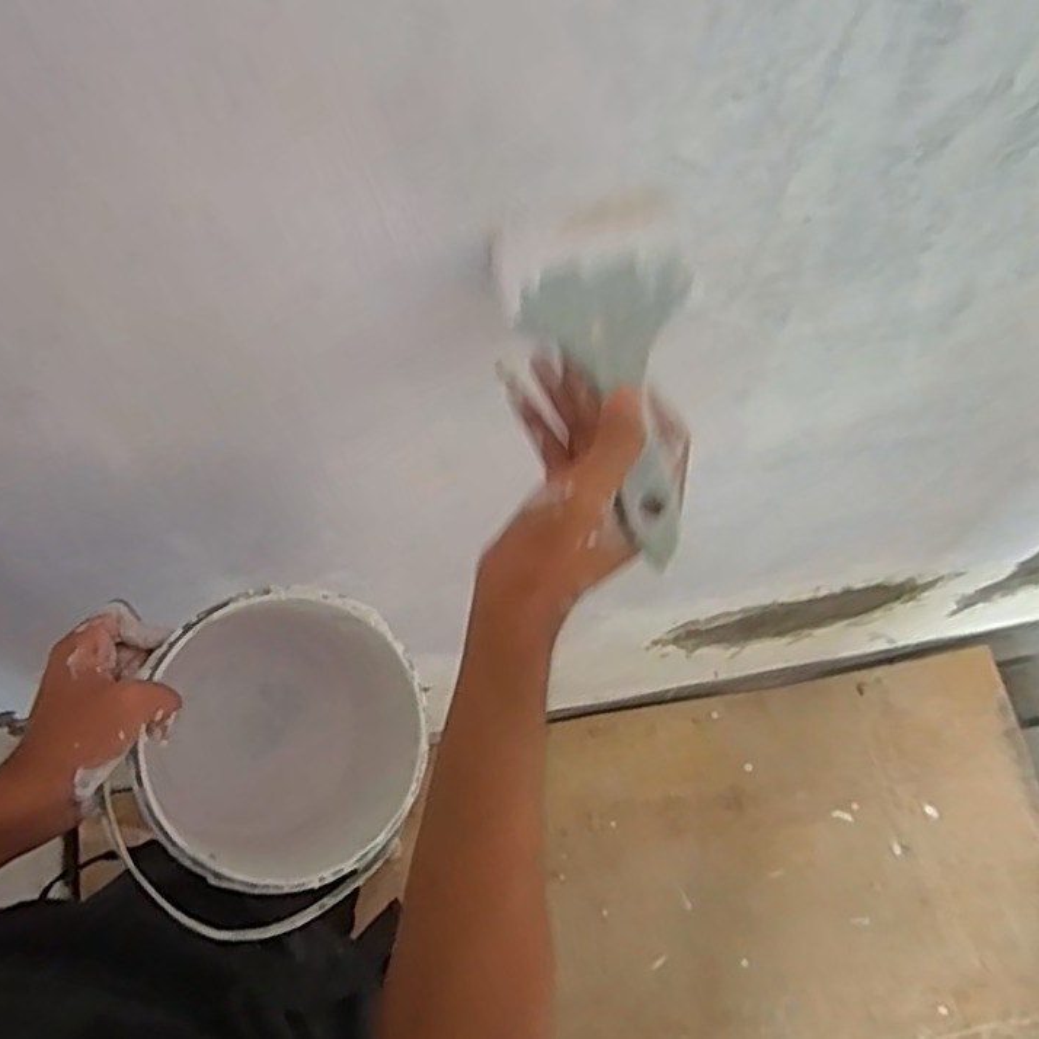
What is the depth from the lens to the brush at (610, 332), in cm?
41.6
